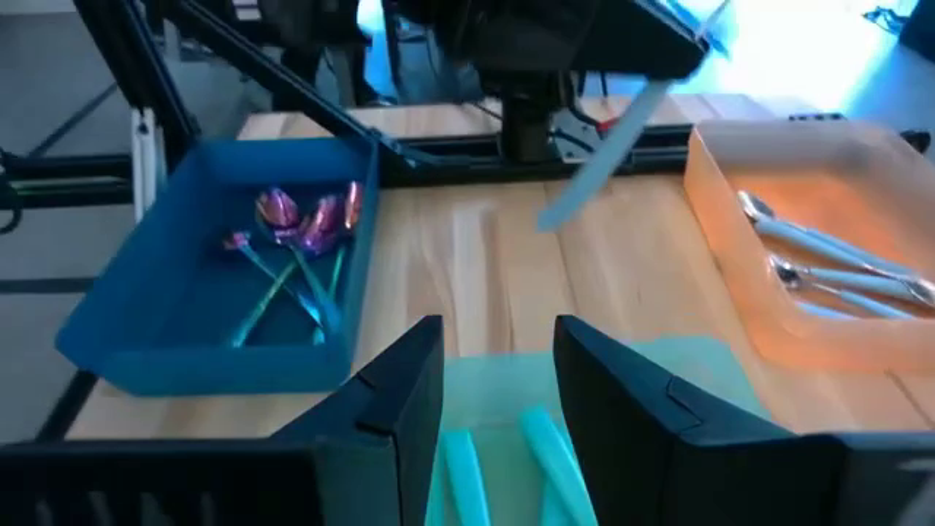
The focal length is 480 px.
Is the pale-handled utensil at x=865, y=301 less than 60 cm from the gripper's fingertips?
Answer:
yes
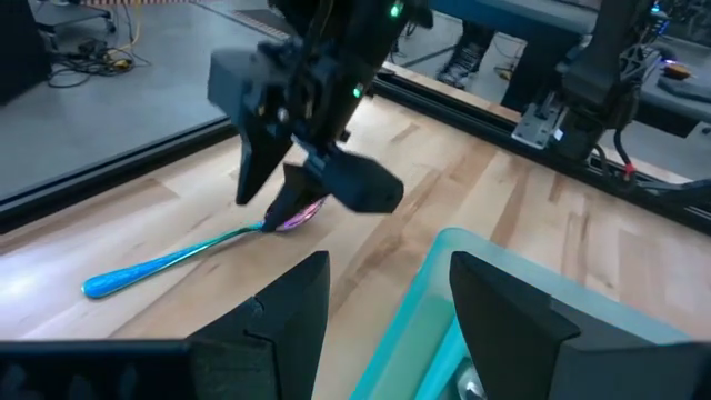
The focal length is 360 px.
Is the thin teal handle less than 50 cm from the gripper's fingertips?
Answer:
yes
